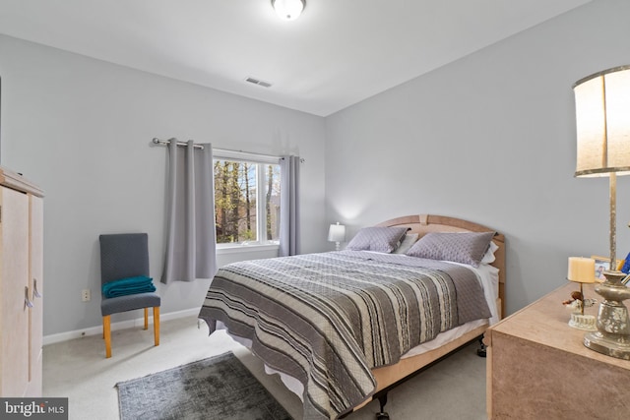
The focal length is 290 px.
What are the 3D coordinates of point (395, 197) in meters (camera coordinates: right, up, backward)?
(1.03, 0.16, -3.72)

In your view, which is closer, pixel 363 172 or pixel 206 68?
pixel 206 68

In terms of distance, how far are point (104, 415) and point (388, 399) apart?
1.72 m

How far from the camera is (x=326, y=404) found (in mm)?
1294

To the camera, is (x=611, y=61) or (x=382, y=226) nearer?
(x=611, y=61)

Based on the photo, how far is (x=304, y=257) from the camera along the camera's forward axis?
9.92ft

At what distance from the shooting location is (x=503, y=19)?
7.94 feet

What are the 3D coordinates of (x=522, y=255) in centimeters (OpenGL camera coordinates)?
(185, -40, -259)

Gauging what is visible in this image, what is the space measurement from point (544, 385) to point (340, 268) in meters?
1.57

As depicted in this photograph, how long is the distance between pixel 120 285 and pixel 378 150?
3.29 meters

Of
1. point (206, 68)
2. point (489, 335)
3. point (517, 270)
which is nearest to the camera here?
point (489, 335)

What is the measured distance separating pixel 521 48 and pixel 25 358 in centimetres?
394

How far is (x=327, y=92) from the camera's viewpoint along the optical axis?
3.86 m

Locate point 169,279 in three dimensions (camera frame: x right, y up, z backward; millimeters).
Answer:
(-1638, -788, -3273)

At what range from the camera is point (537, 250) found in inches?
98.3

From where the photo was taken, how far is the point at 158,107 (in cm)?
330

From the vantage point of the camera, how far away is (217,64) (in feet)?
10.1

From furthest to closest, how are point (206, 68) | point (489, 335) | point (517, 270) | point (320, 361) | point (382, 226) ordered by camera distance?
point (382, 226) → point (206, 68) → point (517, 270) → point (320, 361) → point (489, 335)

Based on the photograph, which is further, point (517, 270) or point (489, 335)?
point (517, 270)

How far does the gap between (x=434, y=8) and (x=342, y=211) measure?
110 inches

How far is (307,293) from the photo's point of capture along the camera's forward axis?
1701 mm

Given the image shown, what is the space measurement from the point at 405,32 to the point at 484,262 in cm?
216

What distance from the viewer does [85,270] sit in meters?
2.88
